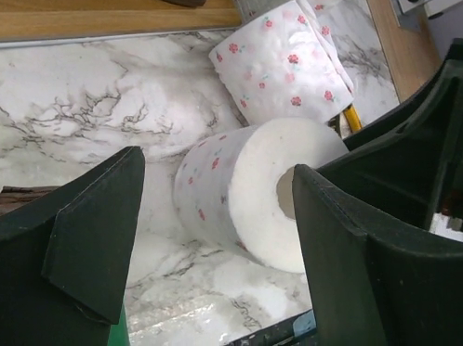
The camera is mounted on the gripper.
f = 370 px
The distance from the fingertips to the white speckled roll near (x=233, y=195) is 8.1 centimetres.
